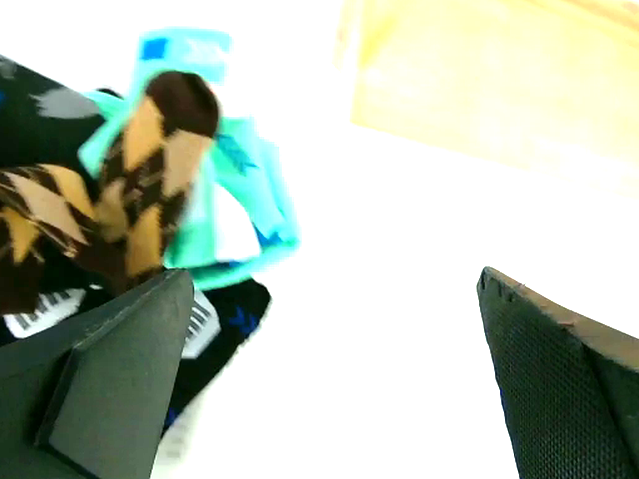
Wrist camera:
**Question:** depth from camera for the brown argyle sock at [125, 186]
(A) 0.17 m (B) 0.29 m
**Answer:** (B)

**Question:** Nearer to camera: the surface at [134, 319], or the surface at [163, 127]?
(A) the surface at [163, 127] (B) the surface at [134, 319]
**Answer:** (B)

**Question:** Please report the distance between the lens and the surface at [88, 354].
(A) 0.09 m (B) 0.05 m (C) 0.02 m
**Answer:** (A)

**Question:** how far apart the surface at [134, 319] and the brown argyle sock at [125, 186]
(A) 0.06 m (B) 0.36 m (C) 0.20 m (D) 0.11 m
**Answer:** (C)

